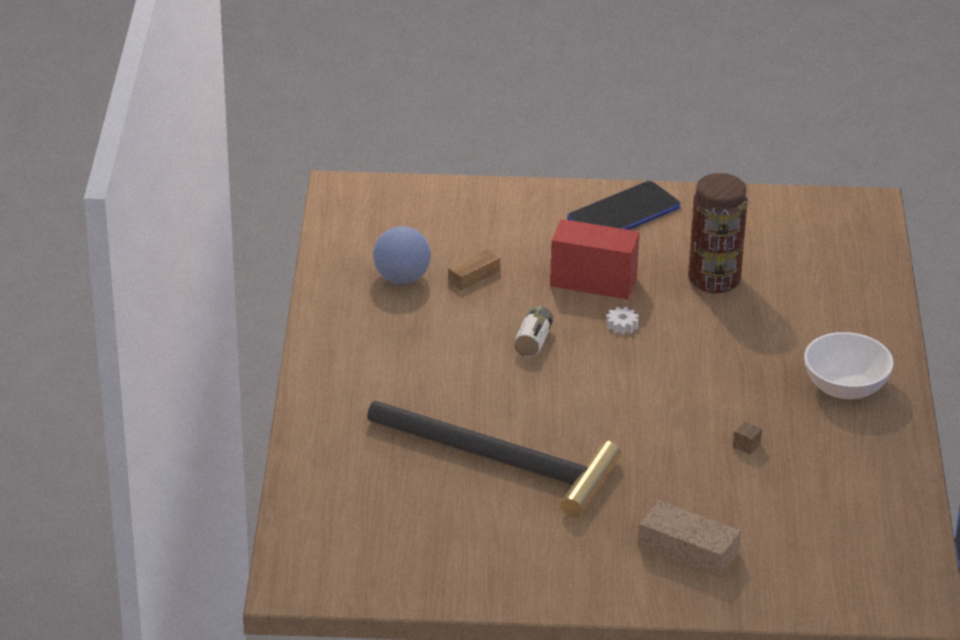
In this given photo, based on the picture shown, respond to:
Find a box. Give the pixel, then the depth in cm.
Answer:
(689, 538), 301.3 cm

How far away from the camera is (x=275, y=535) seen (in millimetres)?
3058

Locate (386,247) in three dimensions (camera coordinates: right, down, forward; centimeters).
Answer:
(-11.4, -8.9, 339.3)

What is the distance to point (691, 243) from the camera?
340.6 centimetres

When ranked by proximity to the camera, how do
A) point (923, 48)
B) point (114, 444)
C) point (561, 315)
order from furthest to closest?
1. point (923, 48)
2. point (561, 315)
3. point (114, 444)

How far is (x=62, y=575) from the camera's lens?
417.0cm

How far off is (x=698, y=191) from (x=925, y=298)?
149.1 cm

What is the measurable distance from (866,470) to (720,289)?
36.1cm

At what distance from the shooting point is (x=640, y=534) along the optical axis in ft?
9.97

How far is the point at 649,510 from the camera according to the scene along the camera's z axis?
3099 millimetres

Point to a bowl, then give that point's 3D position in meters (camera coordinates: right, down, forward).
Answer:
[848, 364], at (0.438, 0.053, 3.303)

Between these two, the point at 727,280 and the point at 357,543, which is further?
the point at 727,280

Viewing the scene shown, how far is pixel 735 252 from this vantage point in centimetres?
339.1

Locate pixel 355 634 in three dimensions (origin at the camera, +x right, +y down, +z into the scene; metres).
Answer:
(-0.133, 0.336, 2.967)

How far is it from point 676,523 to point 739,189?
1.673 ft

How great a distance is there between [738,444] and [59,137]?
2271 millimetres

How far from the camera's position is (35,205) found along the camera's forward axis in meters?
4.95

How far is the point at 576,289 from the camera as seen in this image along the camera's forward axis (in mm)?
3426
